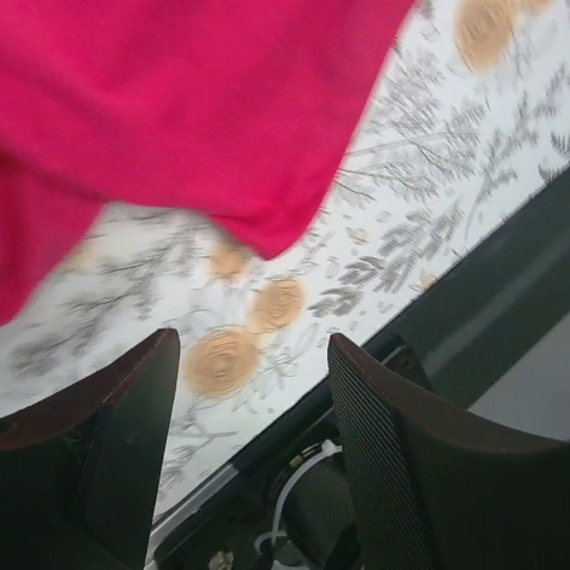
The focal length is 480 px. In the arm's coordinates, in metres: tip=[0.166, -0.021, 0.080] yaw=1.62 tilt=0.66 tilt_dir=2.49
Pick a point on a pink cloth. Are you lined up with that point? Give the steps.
Pink cloth: at (34, 108)
Where the gripper would land if it went straight down: (177, 269)
Error right in the image ~ -0.050 m
Error up in the image ~ 0.069 m
Image right, in the arm's axes = (cos(yaw), sin(yaw)) = (cos(1.62), sin(1.62)) = (-0.049, 0.999)
Image up, in the arm's axes = (-sin(yaw), cos(yaw)) = (-0.999, -0.049)
Move = error right * image right + error up * image up = -0.050 * (-0.049, 0.999) + 0.069 * (-0.999, -0.049) = (-0.066, -0.053) m
New position = tip + move = (0.166, -0.021) + (-0.066, -0.053) = (0.100, -0.074) m
Length of the move = sqrt((-0.066)**2 + (-0.053)**2) = 0.085 m
Lined up (within 0.02 m)? 0.085 >= 0.02, so no
